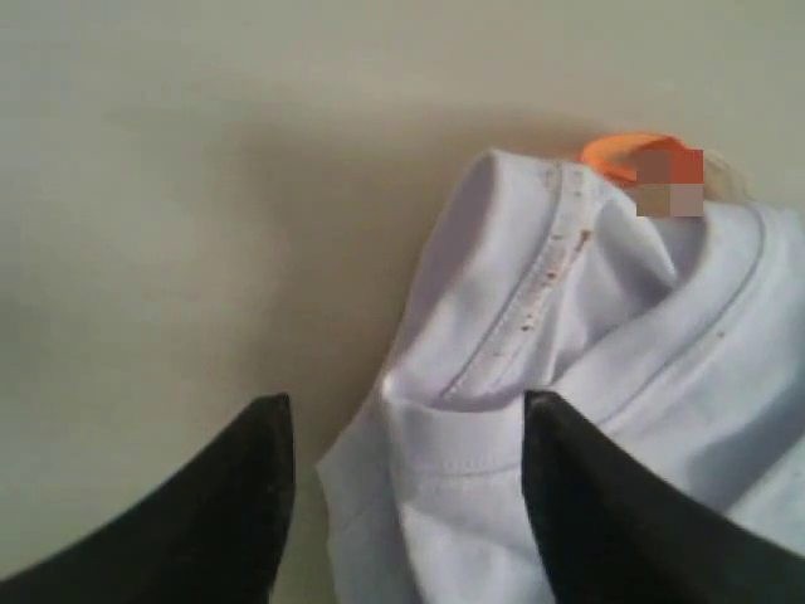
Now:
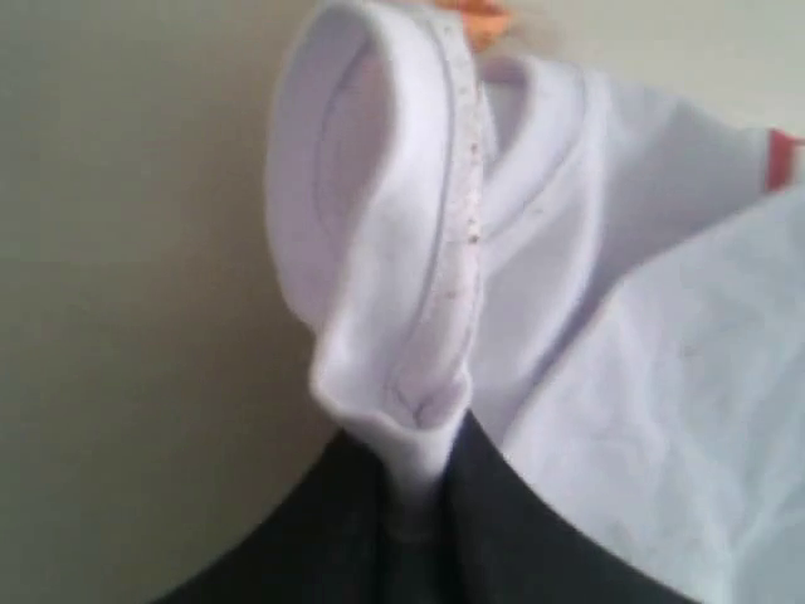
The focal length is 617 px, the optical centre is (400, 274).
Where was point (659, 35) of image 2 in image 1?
out of view
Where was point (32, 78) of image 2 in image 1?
[397, 197]
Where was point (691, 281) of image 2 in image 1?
out of view
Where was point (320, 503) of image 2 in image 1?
on the gripper
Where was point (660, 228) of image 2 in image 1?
out of view
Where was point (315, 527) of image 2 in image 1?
on the gripper
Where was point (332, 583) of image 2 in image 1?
on the gripper
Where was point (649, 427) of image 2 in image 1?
out of view
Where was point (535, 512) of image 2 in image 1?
on the gripper
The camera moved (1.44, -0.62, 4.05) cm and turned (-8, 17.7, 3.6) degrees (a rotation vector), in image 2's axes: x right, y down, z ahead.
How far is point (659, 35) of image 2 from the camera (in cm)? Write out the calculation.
In image 1: out of view, so can't triangulate
Depth ≈ 21.1 cm
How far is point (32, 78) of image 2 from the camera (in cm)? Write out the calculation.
In image 1: (397, 197)
Lens distortion: small
With the camera's turn undone = (397, 197) rotated by (8, -17.7, -3.6) degrees = (188, 107)
Disparity in x = 188 - 32 = 156 px
Pixels from centre = 188 - 400 = -212 px
Depth = (focal length × move right - pixels from centre × move ahead) / disparity = (617 × 1.44 - (-212) × 4.05) / 156 = (888.48 - (-858.6)) / 156 = 1747.08 / 156 = 11.2 cm
